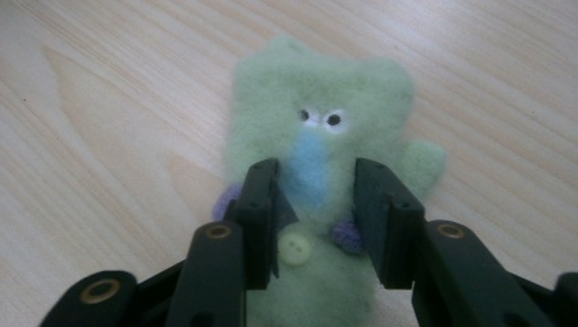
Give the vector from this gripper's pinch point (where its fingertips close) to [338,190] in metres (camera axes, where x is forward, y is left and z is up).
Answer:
(-0.016, -0.007, -0.002)

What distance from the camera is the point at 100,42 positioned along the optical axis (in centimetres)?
14.3

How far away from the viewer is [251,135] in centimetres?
10.9

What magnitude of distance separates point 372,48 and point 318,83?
54mm

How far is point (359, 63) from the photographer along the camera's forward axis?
12.3 cm

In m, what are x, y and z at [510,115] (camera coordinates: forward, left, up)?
(0.136, -0.103, 0.022)

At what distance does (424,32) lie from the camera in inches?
5.97

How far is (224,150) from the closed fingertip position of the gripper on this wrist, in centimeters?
4.1

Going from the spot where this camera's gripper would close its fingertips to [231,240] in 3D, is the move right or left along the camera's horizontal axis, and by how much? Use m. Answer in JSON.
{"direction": "left", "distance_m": 0.021}

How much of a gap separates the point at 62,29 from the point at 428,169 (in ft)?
0.603

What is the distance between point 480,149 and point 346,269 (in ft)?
0.286

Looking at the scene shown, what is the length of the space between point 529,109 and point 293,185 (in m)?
0.123

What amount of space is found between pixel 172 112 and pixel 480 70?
0.148 meters

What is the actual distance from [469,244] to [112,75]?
6.05 inches

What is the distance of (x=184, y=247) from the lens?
11.2 centimetres

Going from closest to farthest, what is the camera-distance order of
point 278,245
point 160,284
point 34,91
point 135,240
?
point 160,284 < point 278,245 < point 135,240 < point 34,91

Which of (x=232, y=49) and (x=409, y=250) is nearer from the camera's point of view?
(x=409, y=250)

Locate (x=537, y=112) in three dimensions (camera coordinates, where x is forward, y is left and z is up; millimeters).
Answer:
(137, -116, 24)

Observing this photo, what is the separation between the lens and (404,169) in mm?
104

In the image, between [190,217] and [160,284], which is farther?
[190,217]

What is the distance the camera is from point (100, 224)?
0.376ft

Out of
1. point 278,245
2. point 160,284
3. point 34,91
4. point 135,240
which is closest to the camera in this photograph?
point 160,284

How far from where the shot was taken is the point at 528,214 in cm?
12.0

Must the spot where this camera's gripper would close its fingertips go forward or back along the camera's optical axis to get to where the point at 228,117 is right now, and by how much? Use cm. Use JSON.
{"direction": "forward", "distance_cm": 1.9}

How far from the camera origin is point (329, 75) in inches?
4.42

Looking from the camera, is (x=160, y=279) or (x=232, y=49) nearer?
(x=160, y=279)

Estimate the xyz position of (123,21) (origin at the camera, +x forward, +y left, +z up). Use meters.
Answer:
(0.148, 0.083, 0.072)
